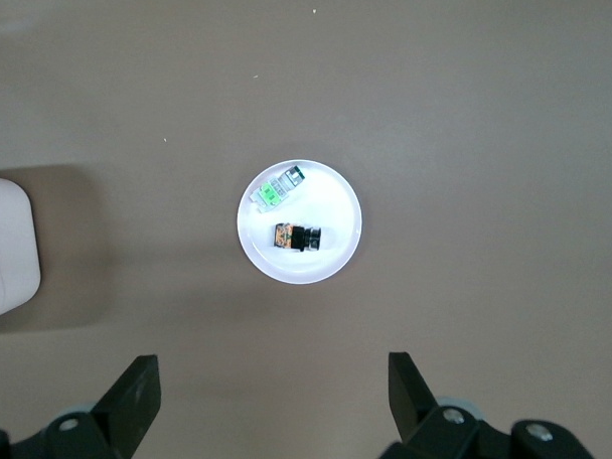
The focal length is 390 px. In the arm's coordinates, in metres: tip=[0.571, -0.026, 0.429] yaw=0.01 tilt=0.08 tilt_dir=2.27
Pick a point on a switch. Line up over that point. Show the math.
Switch: at (297, 238)
Spot straight below the gripper: (303, 244)
Gap right in the image ≈ -0.008 m
Gap up in the image ≈ 0.009 m
Image right, in the arm's axes = (cos(yaw), sin(yaw)) = (cos(0.01), sin(0.01)) = (1.000, 0.010)
Image up, in the arm's axes = (-sin(yaw), cos(yaw)) = (-0.010, 1.000)
Move = gap right × image right + gap up × image up = -0.008 × (1.000, 0.010) + 0.009 × (-0.010, 1.000) = (-0.008, 0.009) m
Goal = tip + move = (0.571, -0.026) + (-0.008, 0.009) = (0.563, -0.017) m
Distance to move = √((-0.008)² + 0.009²) = 0.012 m
Lined up to begin with (within 0.02 m)? 0.012 < 0.02, so yes
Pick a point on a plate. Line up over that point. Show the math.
Plate: at (326, 198)
Spot straight below the gripper: (303, 244)
Gap right in the image ≈ 0.036 m
Gap up in the image ≈ 0.066 m
Image right, in the arm's axes = (cos(yaw), sin(yaw)) = (cos(0.01), sin(0.01)) = (1.000, 0.010)
Image up, in the arm's axes = (-sin(yaw), cos(yaw)) = (-0.010, 1.000)
Move = gap right × image right + gap up × image up = 0.036 × (1.000, 0.010) + 0.066 × (-0.010, 1.000) = (0.035, 0.066) m
Goal = tip + move = (0.571, -0.026) + (0.035, 0.066) = (0.606, 0.040) m
Distance to move = √(0.035² + 0.066²) = 0.075 m
Lined up to begin with (within 0.02 m)? 0.075 ≥ 0.02, so no
